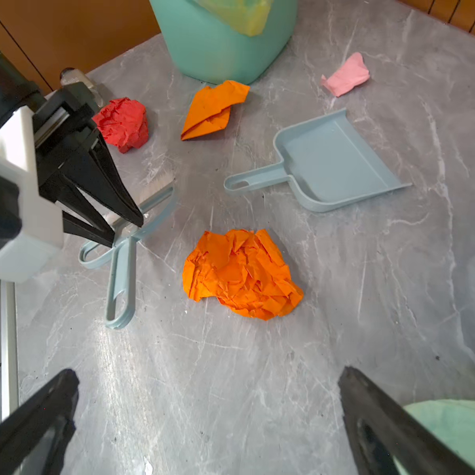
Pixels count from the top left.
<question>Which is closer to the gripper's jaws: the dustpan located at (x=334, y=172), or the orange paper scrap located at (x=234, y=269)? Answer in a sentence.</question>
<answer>In the comparison of the dustpan located at (x=334, y=172) and the orange paper scrap located at (x=234, y=269), the gripper's nearest is the orange paper scrap.</answer>
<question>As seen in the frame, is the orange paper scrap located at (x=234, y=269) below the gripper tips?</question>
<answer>No.</answer>
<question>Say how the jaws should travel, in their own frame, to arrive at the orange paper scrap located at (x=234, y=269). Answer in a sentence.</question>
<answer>In the end effector's own frame, reaching the orange paper scrap located at (x=234, y=269) takes a move of 3.0 cm to the right, 7.3 cm down and 16.8 cm forward.</answer>
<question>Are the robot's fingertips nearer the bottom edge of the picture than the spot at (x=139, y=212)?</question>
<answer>Yes.</answer>
